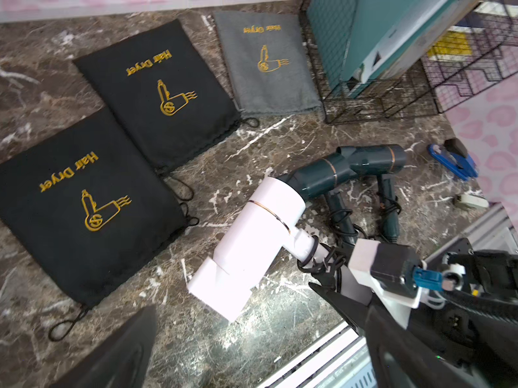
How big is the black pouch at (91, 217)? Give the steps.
True size ≈ 24.6 cm
Opposite edges: (39, 143), (132, 274)
Size in pixels = √((132 − 39)² + (274 − 143)²) = 161 px
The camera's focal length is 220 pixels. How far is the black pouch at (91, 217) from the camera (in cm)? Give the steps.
Distance = focal length × true size / size in pixels = 220 × 24.6 / 161 = 33.6 cm
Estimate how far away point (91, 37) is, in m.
0.41
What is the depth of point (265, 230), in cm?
24.5
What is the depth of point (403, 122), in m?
0.60
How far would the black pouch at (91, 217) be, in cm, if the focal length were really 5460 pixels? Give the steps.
Distance = focal length × true size / size in pixels = 5460 × 24.6 / 161 = 834.3 cm
